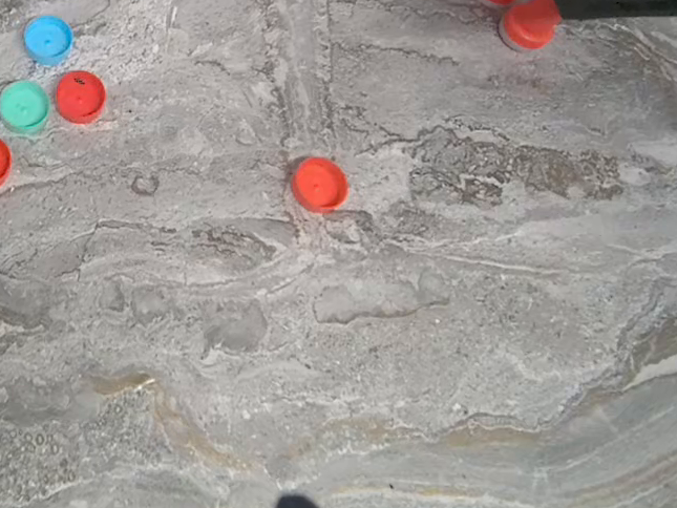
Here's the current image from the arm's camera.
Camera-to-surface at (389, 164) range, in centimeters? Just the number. 40.7
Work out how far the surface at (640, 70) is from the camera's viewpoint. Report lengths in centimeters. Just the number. 49.7
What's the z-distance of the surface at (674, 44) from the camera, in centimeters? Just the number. 51.4
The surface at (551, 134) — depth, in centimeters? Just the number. 45.4
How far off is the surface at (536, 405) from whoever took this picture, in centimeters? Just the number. 39.3
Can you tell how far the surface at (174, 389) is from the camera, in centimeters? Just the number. 32.2
